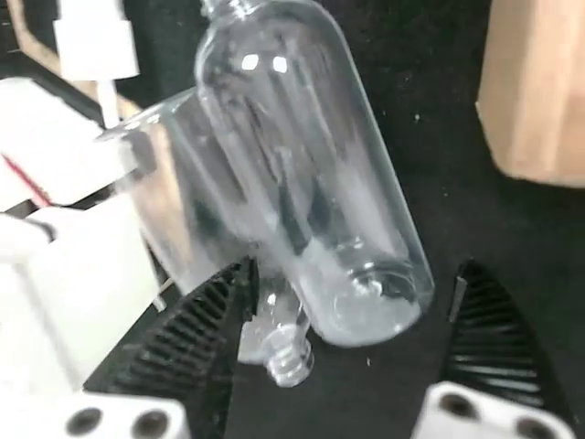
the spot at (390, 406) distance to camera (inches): 7.6
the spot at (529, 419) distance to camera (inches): 2.8
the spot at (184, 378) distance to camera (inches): 3.4
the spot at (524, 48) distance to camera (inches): 2.9
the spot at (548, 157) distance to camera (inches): 2.9
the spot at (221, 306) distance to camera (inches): 4.3
